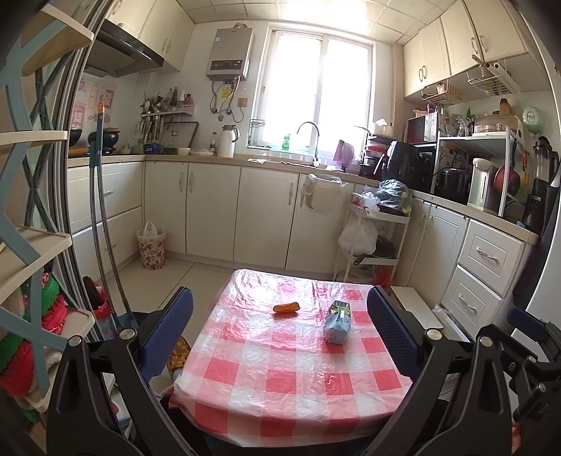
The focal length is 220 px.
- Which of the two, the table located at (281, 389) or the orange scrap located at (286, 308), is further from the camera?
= orange scrap
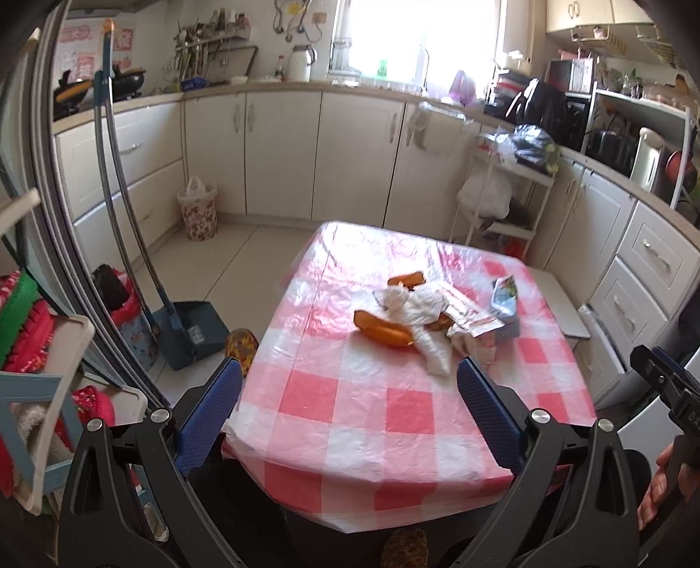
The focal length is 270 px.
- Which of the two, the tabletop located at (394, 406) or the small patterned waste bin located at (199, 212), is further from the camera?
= small patterned waste bin
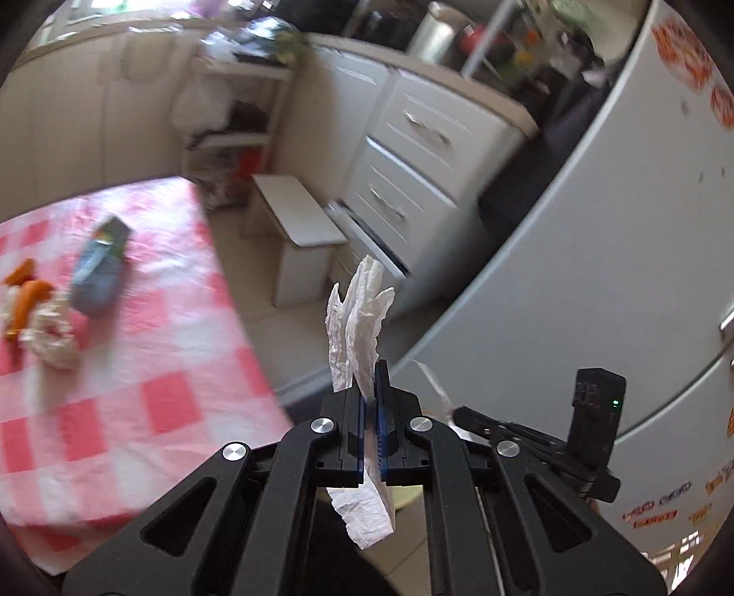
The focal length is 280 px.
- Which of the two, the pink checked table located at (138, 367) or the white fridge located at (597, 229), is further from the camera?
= white fridge
